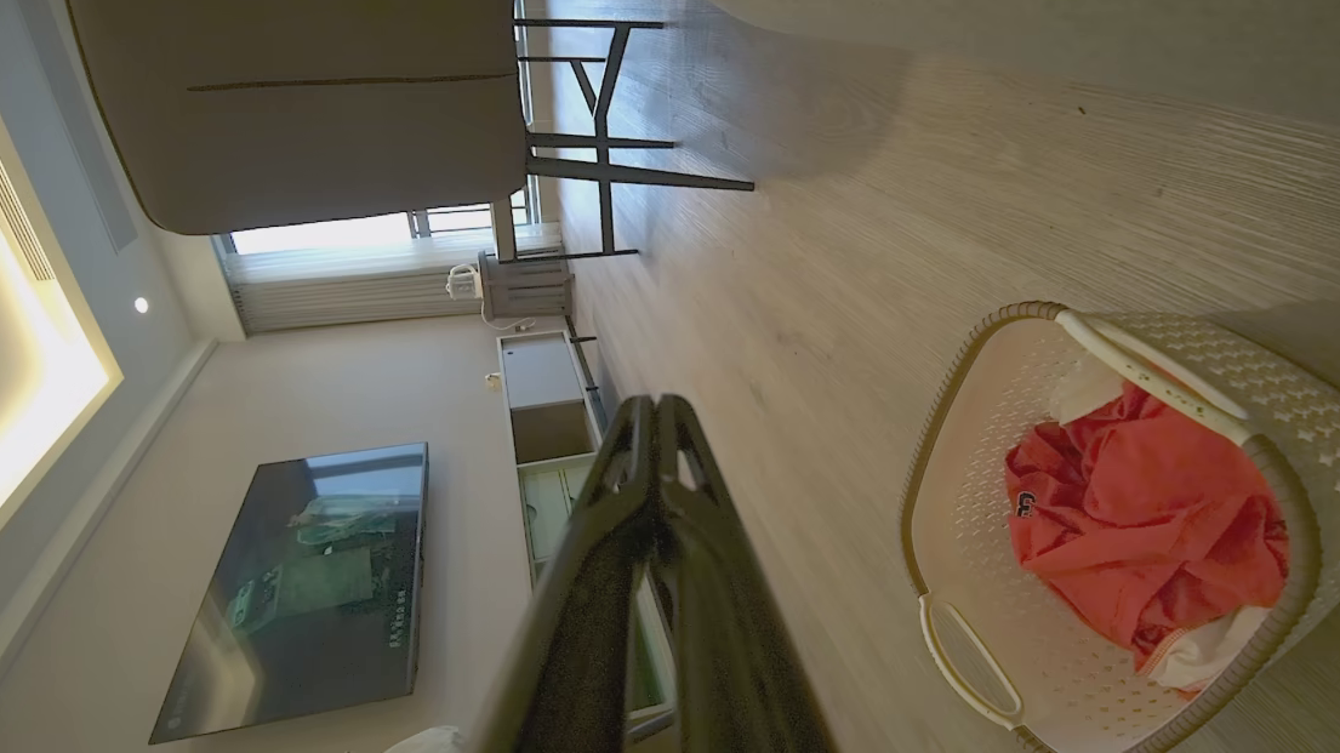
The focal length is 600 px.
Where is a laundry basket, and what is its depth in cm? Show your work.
Location: (1037, 672)
Edges: (976, 708), (1251, 342)
Apparent size = √((1251 - 976)² + (708 - 342)²) = 458 px
Actual size ≈ 31.5 cm
Depth = focal length · actual size / apparent size = 600 · 31.5 / 458 = 41.3 cm
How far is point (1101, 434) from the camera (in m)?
0.429
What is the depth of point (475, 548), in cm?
225.8
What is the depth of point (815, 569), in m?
1.044
